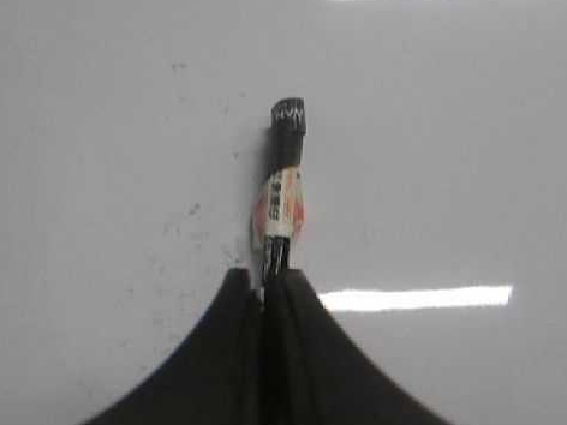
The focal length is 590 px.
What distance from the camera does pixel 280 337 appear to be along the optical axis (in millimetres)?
100

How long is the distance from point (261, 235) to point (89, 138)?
0.124 meters

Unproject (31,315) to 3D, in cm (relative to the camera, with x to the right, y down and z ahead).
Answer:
(-14.2, 5.8, 33.6)

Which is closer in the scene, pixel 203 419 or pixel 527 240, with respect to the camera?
pixel 203 419

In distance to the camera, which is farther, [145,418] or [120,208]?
[120,208]

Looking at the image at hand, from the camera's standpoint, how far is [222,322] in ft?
0.324

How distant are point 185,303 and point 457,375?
156 millimetres

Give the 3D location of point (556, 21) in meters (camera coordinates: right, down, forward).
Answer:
(0.174, -0.123, 0.377)

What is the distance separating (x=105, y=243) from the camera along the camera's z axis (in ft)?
1.131

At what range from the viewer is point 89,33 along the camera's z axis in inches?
14.55

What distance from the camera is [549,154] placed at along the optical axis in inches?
14.21

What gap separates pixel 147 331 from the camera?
33.6 centimetres

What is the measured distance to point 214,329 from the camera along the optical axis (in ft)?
0.316

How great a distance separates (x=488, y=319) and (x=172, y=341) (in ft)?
0.586

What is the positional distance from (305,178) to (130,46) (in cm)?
14.1

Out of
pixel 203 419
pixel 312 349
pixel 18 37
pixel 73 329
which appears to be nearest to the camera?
pixel 203 419

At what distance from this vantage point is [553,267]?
0.348 m

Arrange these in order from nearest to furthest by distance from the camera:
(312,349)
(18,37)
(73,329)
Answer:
(312,349)
(73,329)
(18,37)

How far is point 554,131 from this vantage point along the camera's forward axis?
363 millimetres

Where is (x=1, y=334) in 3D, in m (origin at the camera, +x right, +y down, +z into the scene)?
(-0.158, 0.068, 0.333)

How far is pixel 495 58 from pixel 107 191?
0.254 metres

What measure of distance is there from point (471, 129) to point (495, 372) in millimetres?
142

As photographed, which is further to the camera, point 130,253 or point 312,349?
point 130,253
